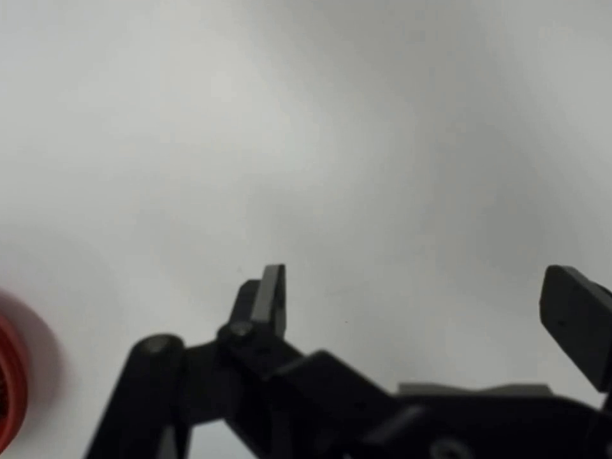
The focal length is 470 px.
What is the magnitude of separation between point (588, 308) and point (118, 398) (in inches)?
4.90

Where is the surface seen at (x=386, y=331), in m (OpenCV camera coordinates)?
(0.071, 0.090, 0.409)

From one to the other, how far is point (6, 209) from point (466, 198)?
37.8cm

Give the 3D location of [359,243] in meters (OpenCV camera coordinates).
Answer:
(0.045, 0.012, 0.391)

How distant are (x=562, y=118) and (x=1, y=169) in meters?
0.450

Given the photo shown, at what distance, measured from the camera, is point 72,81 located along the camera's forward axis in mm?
370

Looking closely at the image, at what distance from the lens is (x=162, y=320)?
0.417 m

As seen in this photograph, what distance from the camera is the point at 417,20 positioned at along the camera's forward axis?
35.1 cm

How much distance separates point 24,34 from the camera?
36.4 centimetres

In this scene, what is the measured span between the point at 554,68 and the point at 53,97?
0.389 meters

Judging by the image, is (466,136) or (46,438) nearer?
(466,136)

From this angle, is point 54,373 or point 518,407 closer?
point 518,407

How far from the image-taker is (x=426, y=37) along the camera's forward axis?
353 mm

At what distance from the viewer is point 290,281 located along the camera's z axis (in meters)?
0.401

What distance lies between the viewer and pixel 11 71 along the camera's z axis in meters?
0.370

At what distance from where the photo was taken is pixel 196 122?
14.71 inches

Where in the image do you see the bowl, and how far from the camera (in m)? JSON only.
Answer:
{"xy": [14, 363], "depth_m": 0.385}

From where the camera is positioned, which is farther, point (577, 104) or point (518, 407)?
point (577, 104)
